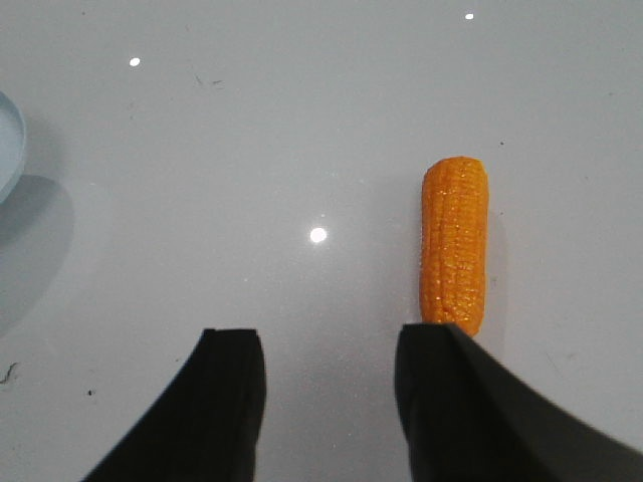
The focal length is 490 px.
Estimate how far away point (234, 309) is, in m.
0.36
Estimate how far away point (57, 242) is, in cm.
42.1
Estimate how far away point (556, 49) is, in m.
0.42
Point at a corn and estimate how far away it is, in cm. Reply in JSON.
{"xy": [454, 186], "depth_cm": 32.1}
